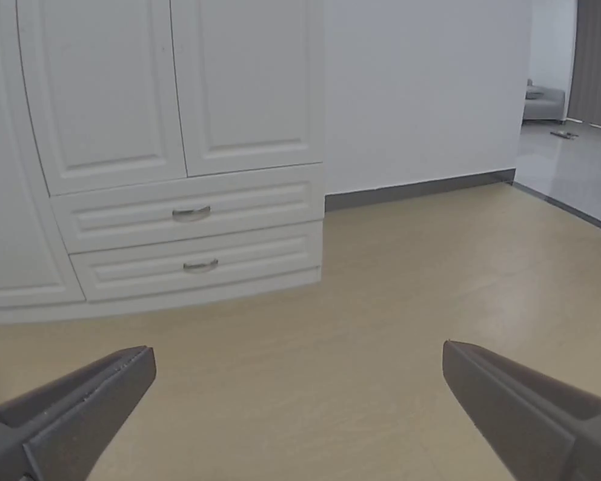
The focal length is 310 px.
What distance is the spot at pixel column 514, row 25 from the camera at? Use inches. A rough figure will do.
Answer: 55
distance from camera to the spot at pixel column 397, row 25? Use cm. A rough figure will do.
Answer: 125
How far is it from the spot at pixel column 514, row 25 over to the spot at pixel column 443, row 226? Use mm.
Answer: 1349
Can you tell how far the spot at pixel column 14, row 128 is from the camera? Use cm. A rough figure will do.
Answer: 60
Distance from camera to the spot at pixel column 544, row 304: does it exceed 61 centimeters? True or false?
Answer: True.
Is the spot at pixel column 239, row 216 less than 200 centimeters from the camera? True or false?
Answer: True.
